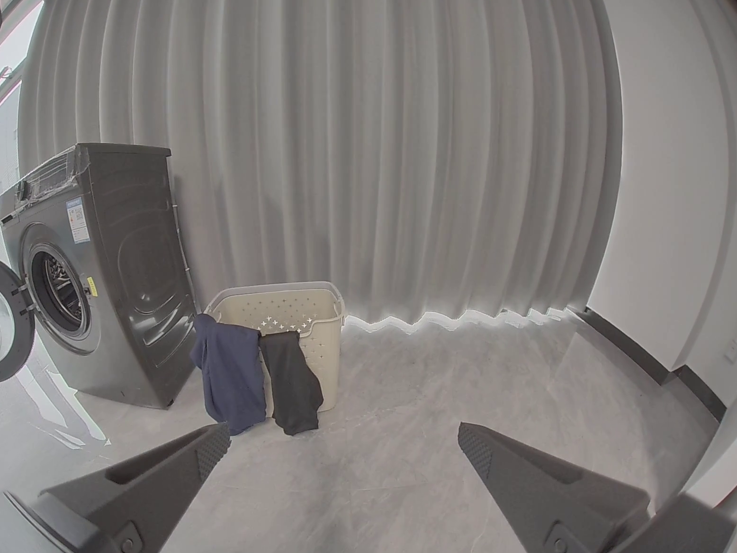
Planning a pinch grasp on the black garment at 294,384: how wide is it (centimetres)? 11.5cm
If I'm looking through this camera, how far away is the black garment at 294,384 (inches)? 23.2in
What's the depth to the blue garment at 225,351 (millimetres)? 540mm
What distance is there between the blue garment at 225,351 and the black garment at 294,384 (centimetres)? 18.7cm
